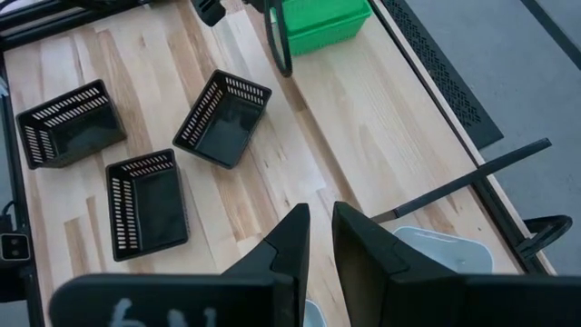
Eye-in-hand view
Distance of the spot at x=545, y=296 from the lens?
3.4 centimeters

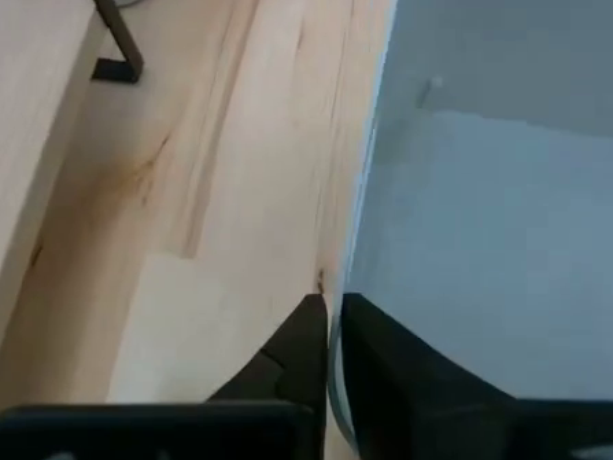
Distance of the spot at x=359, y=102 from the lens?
20.5 centimeters

